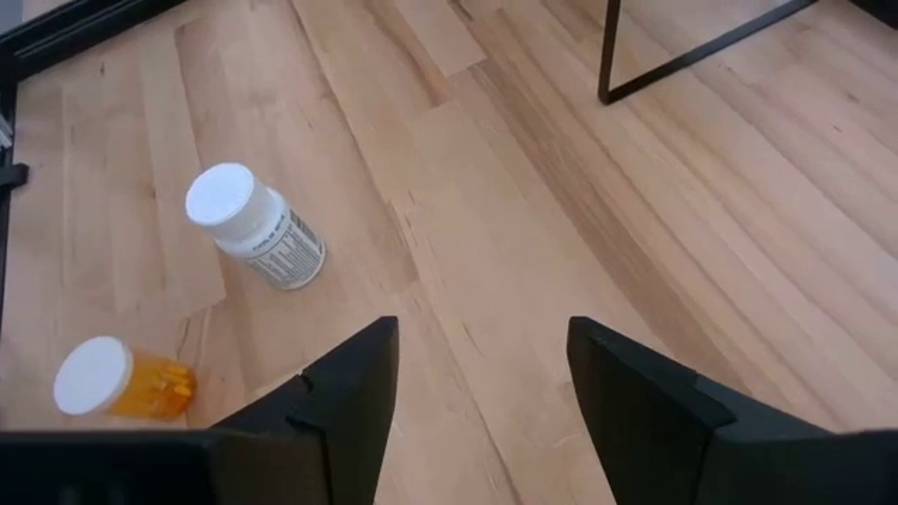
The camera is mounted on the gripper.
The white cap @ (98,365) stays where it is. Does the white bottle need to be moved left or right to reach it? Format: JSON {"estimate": "left"}
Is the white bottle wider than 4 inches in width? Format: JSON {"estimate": false}
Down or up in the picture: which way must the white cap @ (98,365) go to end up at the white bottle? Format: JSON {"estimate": "up"}
